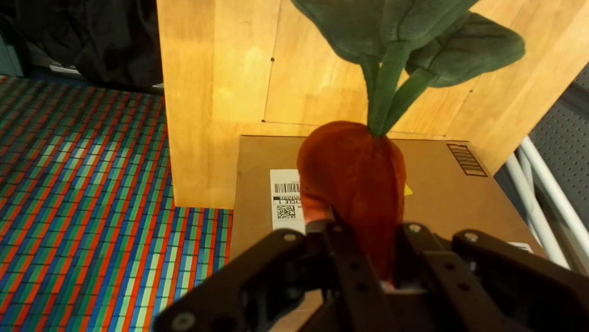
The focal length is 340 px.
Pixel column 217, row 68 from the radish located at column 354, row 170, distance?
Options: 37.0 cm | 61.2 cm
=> 37.0 cm
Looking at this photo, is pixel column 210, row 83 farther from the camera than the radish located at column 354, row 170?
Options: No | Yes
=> Yes
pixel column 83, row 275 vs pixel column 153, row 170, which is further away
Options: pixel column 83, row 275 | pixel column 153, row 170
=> pixel column 153, row 170
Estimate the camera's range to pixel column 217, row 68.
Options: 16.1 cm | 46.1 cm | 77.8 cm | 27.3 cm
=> 46.1 cm
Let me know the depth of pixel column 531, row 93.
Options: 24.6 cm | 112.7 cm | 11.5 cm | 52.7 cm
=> 52.7 cm
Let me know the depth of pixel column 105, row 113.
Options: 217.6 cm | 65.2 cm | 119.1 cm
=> 119.1 cm
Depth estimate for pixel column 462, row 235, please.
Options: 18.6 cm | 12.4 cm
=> 12.4 cm
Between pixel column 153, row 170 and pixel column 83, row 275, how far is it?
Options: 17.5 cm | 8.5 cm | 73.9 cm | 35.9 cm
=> 35.9 cm
